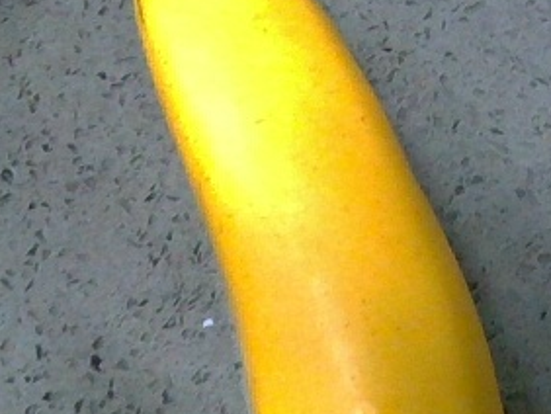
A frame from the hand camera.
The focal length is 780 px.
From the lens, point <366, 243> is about 12 centimeters away.
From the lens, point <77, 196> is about 16 centimeters away.
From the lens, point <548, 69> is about 18 centimeters away.
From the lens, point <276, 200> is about 12 centimeters away.
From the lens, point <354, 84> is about 13 centimeters away.
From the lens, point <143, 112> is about 17 centimeters away.
